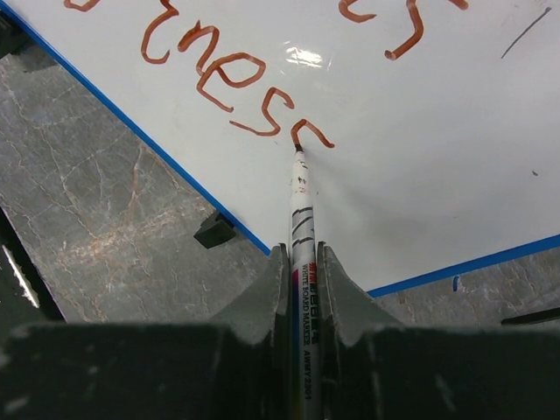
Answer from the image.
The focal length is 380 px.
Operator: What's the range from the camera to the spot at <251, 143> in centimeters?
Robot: 19.2
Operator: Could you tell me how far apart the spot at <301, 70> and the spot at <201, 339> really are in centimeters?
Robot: 13.9
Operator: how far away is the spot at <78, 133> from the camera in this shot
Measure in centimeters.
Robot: 24.3
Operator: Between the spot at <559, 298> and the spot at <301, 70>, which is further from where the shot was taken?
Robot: spot at <559, 298>
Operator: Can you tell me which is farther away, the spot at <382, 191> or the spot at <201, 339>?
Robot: spot at <382, 191>
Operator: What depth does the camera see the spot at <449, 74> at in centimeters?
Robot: 12.8
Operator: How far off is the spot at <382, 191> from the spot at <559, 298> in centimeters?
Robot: 24.2
